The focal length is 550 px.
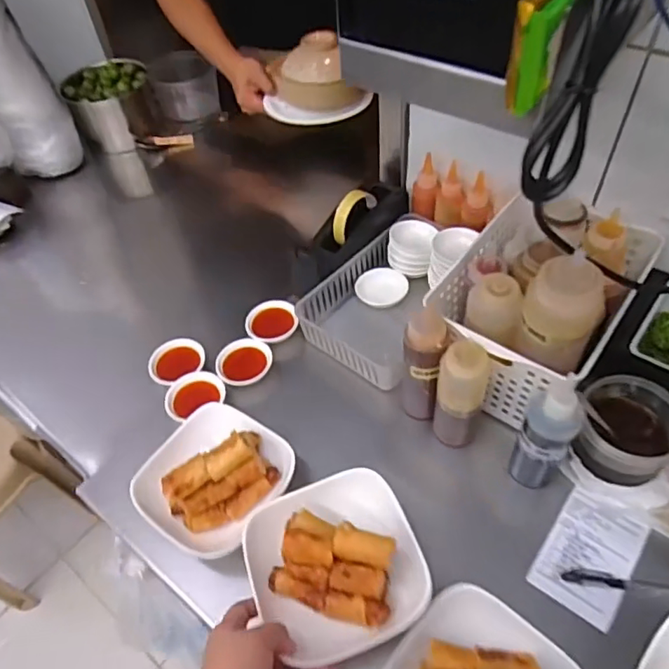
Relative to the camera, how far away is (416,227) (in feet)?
2.55

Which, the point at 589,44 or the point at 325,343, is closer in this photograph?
the point at 589,44

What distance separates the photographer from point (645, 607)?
0.51 metres

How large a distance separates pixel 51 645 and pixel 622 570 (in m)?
1.39

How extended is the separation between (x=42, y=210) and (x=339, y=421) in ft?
2.31

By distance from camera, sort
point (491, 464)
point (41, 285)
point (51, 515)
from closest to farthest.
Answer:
point (491, 464), point (41, 285), point (51, 515)

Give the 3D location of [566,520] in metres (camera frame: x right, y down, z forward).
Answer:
(0.240, 0.193, 0.569)

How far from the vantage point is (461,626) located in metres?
0.49

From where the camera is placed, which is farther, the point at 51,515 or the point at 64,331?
the point at 51,515

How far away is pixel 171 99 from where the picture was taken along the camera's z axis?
1142 millimetres

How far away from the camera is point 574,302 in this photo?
0.49m

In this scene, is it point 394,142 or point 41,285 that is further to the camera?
point 41,285

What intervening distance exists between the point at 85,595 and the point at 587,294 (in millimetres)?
1443

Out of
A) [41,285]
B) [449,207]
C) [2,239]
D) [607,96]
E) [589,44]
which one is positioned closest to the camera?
[589,44]

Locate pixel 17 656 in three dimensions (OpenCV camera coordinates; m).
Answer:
(-0.771, 0.782, 1.336)

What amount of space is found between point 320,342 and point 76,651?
46.79 inches

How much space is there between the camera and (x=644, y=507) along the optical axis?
0.56m

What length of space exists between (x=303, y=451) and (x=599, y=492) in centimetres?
39.5

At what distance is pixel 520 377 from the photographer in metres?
0.57

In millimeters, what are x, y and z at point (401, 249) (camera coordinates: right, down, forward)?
(96, -122, 785)

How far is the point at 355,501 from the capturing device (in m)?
0.53

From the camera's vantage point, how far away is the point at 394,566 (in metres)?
0.50

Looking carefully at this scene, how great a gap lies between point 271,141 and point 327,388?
639mm
